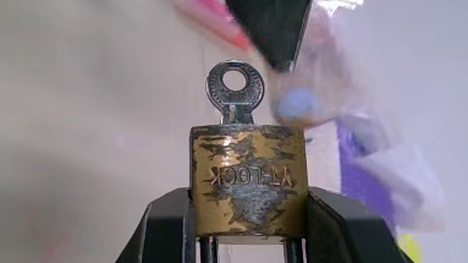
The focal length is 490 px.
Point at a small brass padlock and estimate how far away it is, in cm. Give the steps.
Pixel: (249, 175)
Edge pixels: (192, 198), (306, 198)
Size in pixels = 306 − 192 = 114 px
Real size ≈ 2.3 cm
Distance from the camera = focal length × real size / size in pixels = 490 × 2.3 / 114 = 9.9 cm
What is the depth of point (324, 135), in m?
0.425
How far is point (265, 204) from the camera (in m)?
0.095
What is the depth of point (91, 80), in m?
0.285
